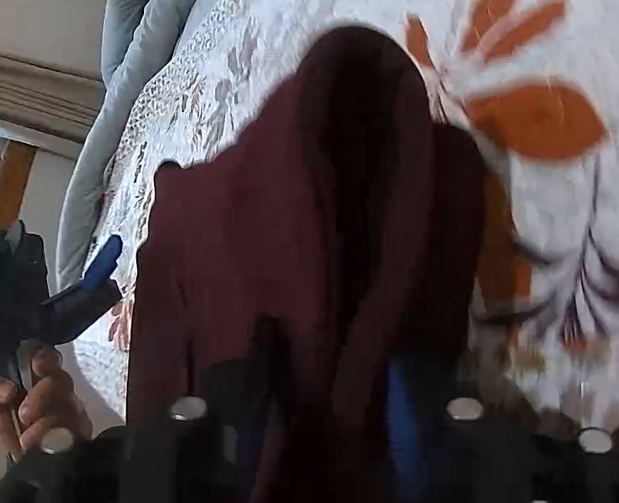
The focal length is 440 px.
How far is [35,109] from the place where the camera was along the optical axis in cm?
150.2

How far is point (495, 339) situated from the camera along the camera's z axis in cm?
12.4

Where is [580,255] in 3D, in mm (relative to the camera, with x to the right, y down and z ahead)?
(74, 2, 103)

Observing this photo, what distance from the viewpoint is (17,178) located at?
1.548 m

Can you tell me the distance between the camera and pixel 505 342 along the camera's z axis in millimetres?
121

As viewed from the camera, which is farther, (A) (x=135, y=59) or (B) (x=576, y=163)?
(A) (x=135, y=59)

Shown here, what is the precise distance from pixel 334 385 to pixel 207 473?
4.4 cm

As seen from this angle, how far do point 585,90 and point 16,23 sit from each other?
7.528ft

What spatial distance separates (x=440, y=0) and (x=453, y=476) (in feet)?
0.629

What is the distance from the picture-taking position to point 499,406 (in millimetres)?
117

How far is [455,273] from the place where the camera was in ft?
0.431

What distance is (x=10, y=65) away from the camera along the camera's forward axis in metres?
1.441

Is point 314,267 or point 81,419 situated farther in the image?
point 81,419

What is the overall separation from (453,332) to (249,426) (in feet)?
0.247

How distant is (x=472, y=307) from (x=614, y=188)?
0.059m

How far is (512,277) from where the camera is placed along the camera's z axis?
12.3cm

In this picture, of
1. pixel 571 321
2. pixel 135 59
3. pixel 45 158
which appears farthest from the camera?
pixel 45 158

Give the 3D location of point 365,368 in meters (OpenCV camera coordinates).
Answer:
(0.014, 0.029, 0.105)

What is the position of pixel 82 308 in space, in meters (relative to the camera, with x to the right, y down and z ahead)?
(-0.196, 0.052, 0.341)

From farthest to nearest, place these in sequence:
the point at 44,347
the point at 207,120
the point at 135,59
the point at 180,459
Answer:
the point at 135,59, the point at 207,120, the point at 44,347, the point at 180,459

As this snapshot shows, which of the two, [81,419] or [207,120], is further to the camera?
[207,120]

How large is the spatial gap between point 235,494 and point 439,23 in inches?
7.53

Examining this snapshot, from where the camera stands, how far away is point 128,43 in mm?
1207
